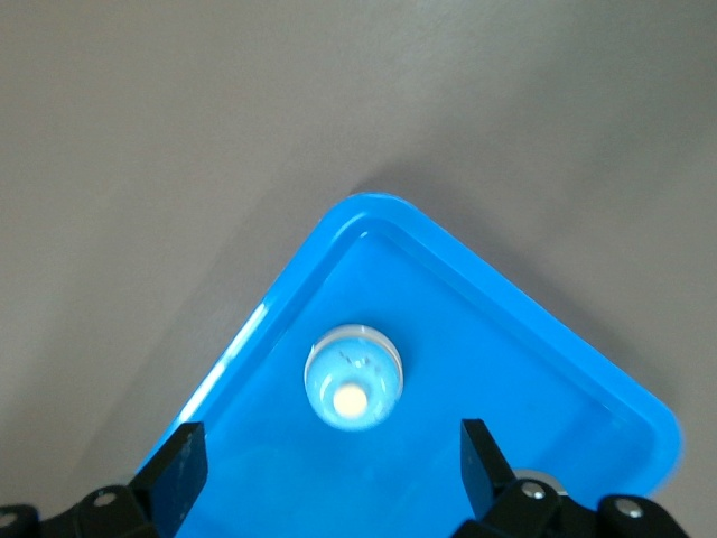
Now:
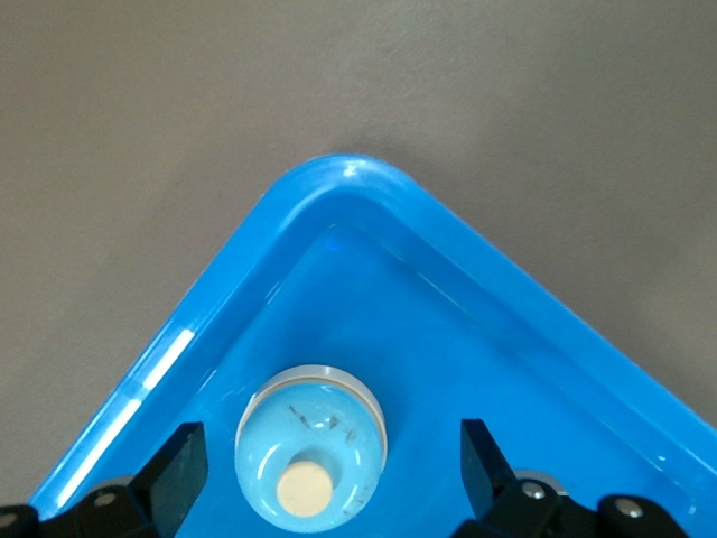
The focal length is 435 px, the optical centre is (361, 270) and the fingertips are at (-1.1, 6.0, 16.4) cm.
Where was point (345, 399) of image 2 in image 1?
[374, 348]
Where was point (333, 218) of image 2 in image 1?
[367, 230]
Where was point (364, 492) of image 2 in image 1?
[387, 405]
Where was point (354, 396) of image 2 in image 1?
[380, 345]
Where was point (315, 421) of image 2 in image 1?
[355, 360]
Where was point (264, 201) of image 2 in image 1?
[321, 224]
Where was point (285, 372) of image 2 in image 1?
[335, 329]
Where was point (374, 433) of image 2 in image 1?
[393, 367]
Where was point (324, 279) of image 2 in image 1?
[360, 268]
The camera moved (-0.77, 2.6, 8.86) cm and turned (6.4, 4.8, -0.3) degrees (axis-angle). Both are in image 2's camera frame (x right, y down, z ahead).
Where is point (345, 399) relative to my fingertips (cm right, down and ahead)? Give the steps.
In image 1: (374, 348)
Lens distortion: small
Without the rotation = (374, 348) rotated by (-6.4, -4.8, 0.3) degrees = (337, 400)
Shift in x = 337 - 345 = -8 px, too small to triangulate
Estimated depth: about 16.8 cm
Right of the camera = (x - centre x) * depth / focal length = (345 - 361) * 16.8 / 435 = -0.6 cm
Down from the camera = (y - centre y) * depth / focal length = (399 - 270) * 16.8 / 435 = 5.0 cm
Offset = (right, down, depth) - fingertips = (-0.6, 5.0, 16.8) - (-1.1, 6.0, 16.4) = (0.5, -1.0, 0.4) cm
Is that point where the fingertips would close? maybe
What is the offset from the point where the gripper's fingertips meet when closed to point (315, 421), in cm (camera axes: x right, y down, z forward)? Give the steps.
In image 1: (355, 360)
Lens distortion: small
Without the rotation = (355, 360) rotated by (-6.4, -4.8, 0.3) degrees = (317, 413)
Shift in y = 413 - 421 = -8 px, too small to triangulate
Estimated depth: about 15.6 cm
Right of the camera = (x - centre x) * depth / focal length = (315 - 361) * 15.6 / 435 = -1.6 cm
Down from the camera = (y - centre y) * depth / focal length = (421 - 270) * 15.6 / 435 = 5.4 cm
Offset = (right, down, depth) - fingertips = (-1.6, 5.4, 15.6) - (-1.1, 6.0, 16.4) = (-0.5, -0.6, -0.8) cm
Is that point where the fingertips would close? yes
